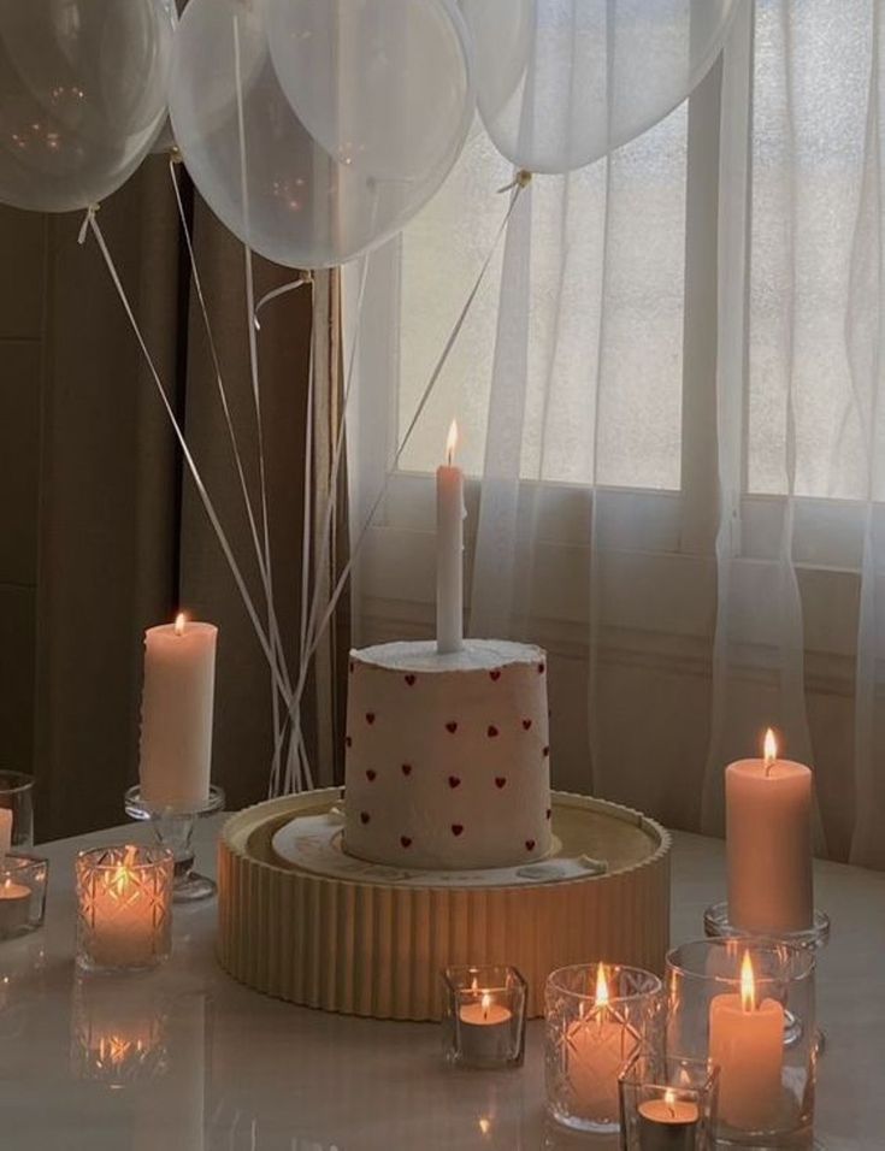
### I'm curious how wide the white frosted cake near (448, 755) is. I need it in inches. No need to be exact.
about 5 inches

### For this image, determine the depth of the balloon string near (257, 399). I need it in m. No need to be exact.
about 2.18 meters

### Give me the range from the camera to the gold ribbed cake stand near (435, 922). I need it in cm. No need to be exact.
about 166 centimeters

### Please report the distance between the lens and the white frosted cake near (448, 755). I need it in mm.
about 1703 millimeters

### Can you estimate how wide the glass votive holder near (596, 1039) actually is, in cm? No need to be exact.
about 6 centimeters

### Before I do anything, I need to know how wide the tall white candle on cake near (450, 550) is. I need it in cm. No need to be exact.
about 2 centimeters

